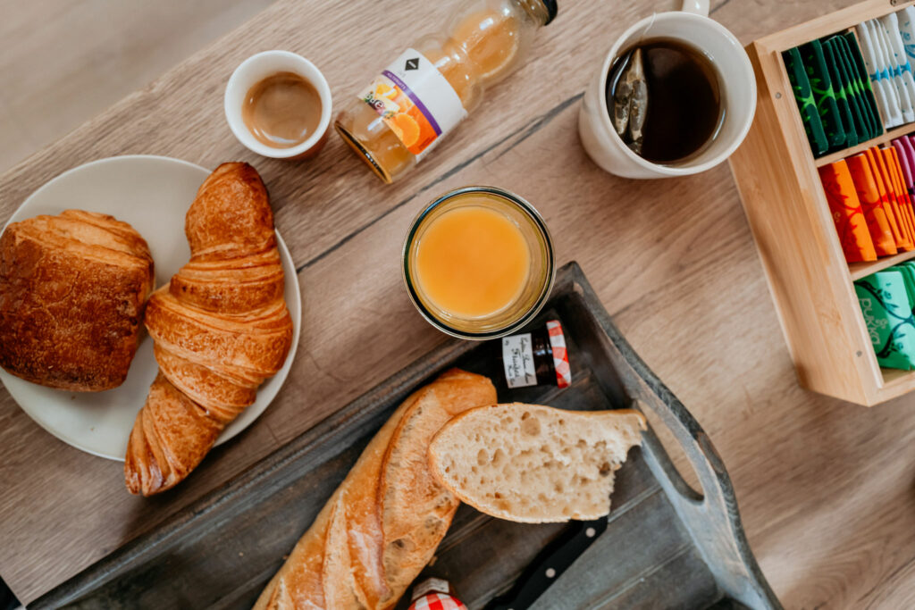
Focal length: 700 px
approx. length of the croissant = 166 millimeters.
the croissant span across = 72 millimeters.
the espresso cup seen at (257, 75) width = 59 millimeters.
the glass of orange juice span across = 75 millimeters.
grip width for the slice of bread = 61 millimeters.
